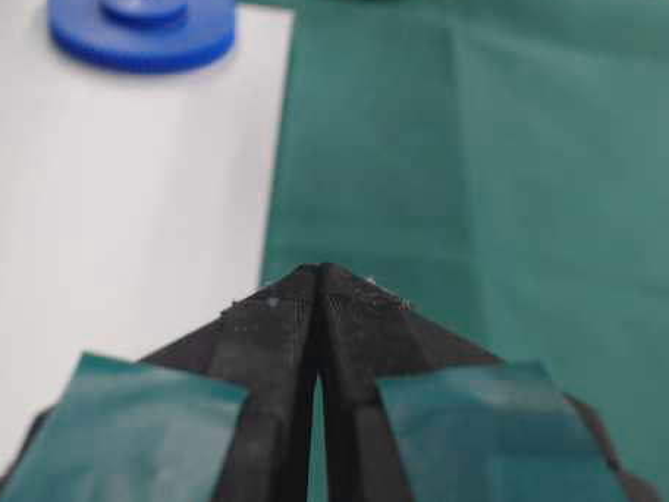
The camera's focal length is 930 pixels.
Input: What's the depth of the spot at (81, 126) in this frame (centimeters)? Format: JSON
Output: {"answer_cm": 51.4}
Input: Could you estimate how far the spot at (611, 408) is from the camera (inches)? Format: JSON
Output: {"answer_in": 16.4}
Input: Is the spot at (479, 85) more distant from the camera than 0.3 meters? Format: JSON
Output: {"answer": true}
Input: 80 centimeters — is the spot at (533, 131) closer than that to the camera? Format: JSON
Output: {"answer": true}
